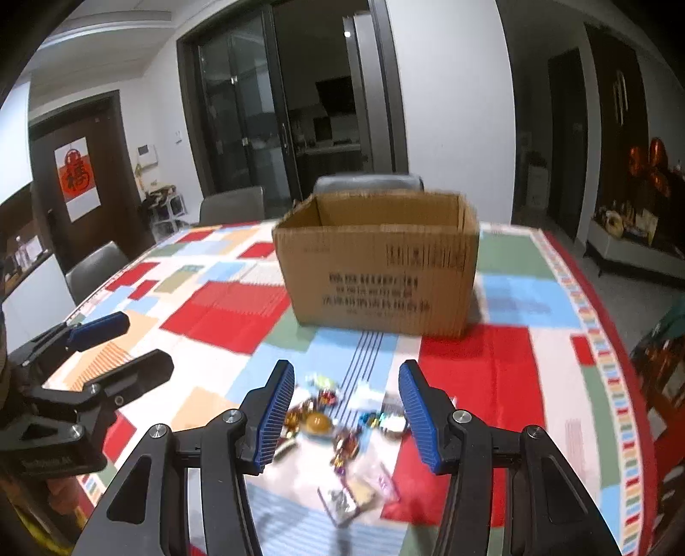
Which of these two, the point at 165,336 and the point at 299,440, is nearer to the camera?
the point at 299,440

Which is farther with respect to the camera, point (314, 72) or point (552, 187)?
point (314, 72)

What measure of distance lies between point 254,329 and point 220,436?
34.2 cm

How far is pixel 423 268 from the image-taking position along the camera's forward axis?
0.878 ft

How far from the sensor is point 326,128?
3333mm

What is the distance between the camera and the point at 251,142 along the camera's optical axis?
1552 mm

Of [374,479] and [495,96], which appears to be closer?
[374,479]

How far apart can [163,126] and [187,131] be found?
33.7 centimetres

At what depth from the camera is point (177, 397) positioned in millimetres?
287

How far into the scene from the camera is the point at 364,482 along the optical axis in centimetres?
19.0

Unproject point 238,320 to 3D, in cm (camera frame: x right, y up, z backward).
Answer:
(-17.9, -4.2, -41.4)

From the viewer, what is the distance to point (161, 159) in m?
1.680

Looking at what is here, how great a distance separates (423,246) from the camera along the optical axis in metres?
0.253

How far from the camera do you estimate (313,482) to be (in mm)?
198

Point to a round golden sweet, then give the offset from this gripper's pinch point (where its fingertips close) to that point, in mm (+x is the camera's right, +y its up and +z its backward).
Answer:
[318,423], offset (-28, -90, -108)

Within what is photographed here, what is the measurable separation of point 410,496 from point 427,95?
148.3 centimetres

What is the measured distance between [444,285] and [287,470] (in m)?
0.251

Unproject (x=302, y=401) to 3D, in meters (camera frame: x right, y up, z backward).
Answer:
(-0.045, -0.109, -0.253)
